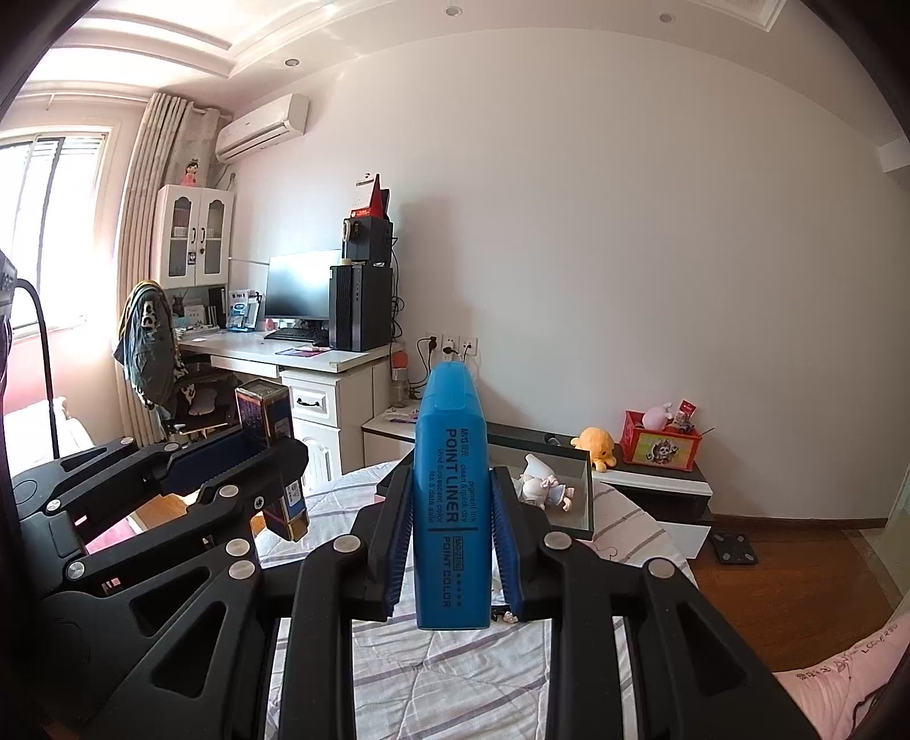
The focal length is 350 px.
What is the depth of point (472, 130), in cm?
137.5
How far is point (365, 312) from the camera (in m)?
1.438
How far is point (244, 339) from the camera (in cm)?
172.7
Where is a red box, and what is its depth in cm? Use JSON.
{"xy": [668, 448], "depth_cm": 123.1}
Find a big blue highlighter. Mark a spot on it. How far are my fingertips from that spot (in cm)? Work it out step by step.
Where the fingertips would meet: at (451, 486), depth ≈ 12.9 cm
Big blue highlighter: at (453, 546), depth ≈ 9.8 cm
Ahead = object depth − fingertip depth = 9.8 − 12.9 = -3.1 cm
Right of the fingertips ≈ 0.0 cm
Down from the fingertips ≈ 1.0 cm
Distance = √(ahead² + right² + down²) = √((-3.1)² + 0.0² + 1.0²) = 3.3 cm
